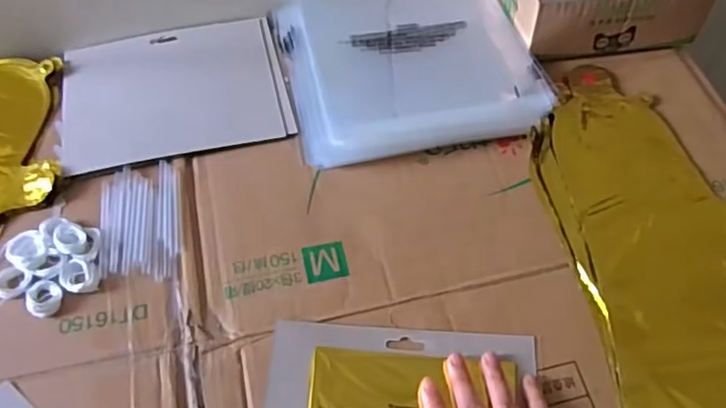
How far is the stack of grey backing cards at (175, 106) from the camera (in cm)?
59.4
